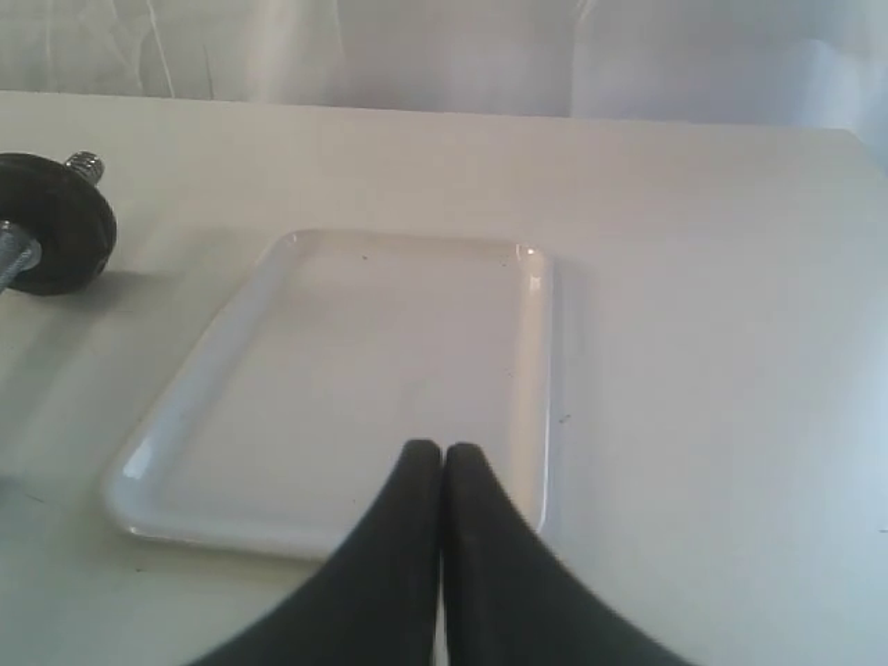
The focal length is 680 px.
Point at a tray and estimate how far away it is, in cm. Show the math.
Position in the image: (539, 375)
Opposite edges: (170, 384), (549, 409)
Size in pixels = √((549 - 170)² + (409 - 384)²) = 380 px
True size ≈ 20.6 cm
Depth = focal length × true size / size in pixels = 680 × 20.6 / 380 = 36.9 cm
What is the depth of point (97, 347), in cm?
41.0
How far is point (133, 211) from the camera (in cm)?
54.9
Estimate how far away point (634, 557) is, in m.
0.292
